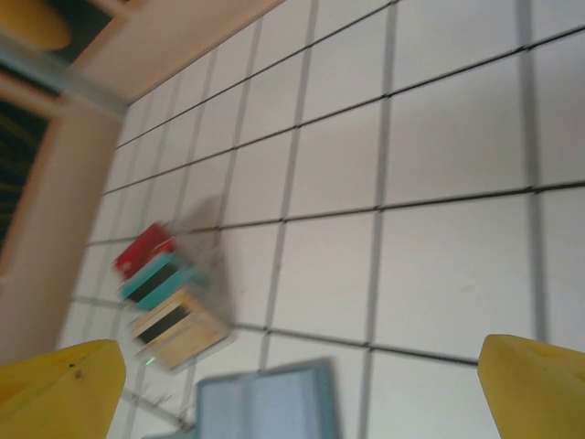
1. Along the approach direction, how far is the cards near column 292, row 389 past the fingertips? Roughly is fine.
That'd be 12 cm.
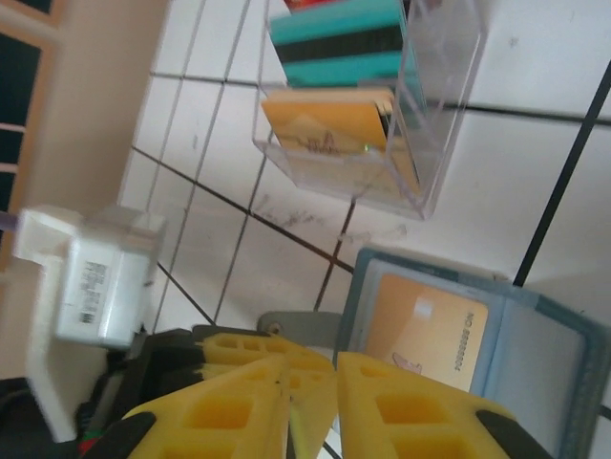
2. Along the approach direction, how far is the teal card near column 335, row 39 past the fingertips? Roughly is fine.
That'd be 13 cm.
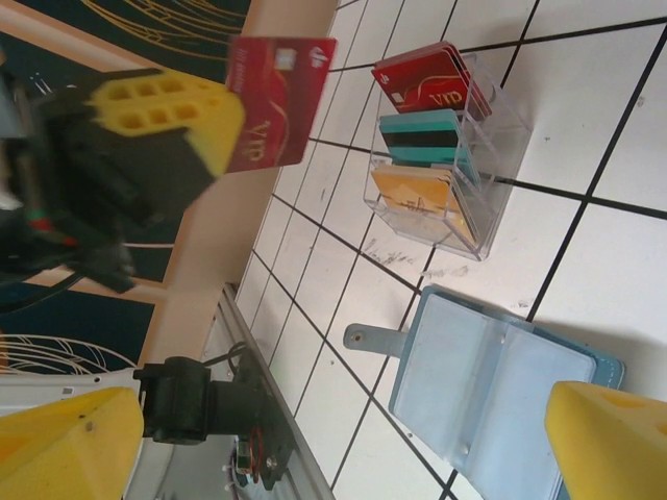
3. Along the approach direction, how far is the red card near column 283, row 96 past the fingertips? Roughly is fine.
That'd be 15 cm.
